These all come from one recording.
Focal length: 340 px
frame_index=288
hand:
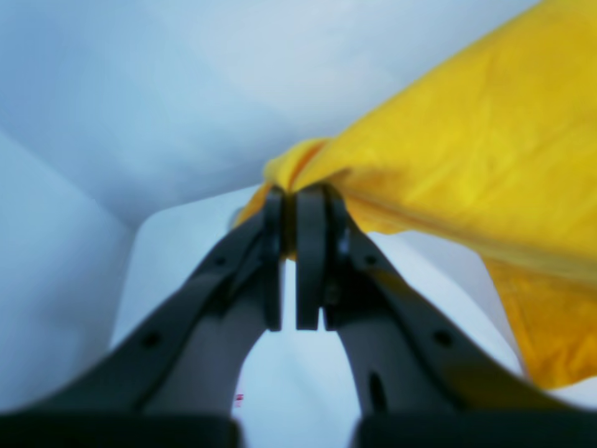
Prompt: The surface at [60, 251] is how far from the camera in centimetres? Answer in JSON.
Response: {"value_cm": 60.9}

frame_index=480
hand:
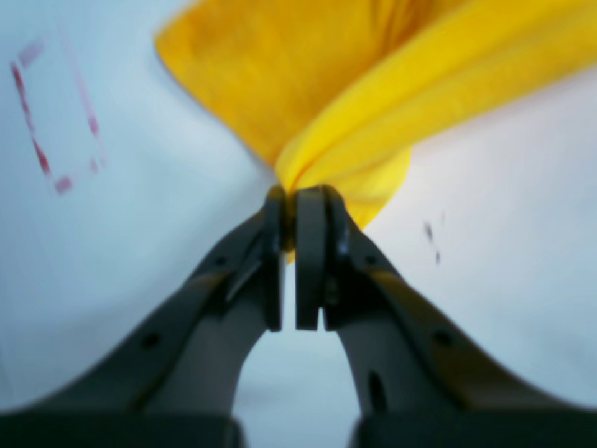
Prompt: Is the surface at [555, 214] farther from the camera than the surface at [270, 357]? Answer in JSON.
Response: {"value": false}

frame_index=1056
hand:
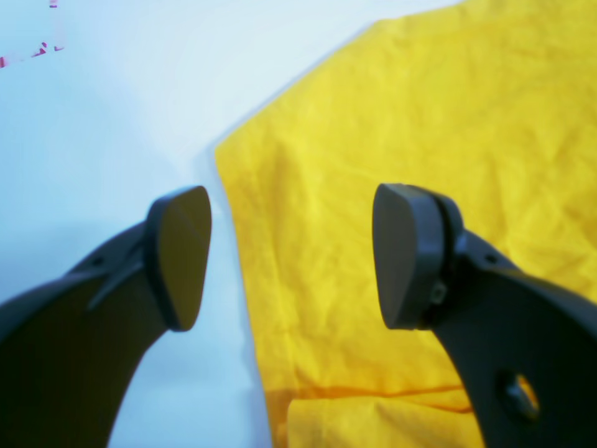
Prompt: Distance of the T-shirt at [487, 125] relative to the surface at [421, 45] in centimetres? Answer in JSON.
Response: {"value_cm": 5.9}

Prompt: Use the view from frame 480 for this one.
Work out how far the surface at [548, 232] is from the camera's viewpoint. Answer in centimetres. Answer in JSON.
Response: {"value_cm": 18.3}

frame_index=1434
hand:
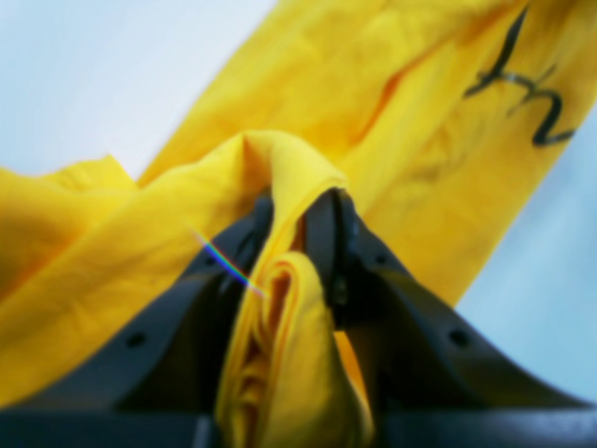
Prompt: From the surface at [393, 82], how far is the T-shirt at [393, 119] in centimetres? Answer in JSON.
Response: {"value_cm": 1.7}

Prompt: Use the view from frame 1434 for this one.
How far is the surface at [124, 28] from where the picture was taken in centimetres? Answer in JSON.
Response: {"value_cm": 16.0}

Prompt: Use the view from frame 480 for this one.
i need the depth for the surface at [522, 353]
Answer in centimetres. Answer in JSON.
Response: {"value_cm": 18.6}

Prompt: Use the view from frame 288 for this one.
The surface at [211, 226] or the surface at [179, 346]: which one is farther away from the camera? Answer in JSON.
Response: {"value": "surface at [211, 226]"}

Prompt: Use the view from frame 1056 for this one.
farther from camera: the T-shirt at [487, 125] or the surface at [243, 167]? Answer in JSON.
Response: {"value": "surface at [243, 167]"}

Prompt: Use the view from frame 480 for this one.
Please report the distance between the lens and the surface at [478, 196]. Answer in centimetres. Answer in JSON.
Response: {"value_cm": 20.0}

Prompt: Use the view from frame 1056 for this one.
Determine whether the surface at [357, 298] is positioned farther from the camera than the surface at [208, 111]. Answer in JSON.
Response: {"value": false}

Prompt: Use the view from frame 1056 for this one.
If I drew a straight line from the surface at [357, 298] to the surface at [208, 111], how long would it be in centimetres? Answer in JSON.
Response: {"value_cm": 15.9}

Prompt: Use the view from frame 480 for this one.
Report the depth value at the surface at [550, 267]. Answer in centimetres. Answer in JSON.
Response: {"value_cm": 18.2}

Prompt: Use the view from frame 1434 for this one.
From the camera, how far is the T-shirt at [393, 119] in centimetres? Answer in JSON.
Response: {"value_cm": 15.1}

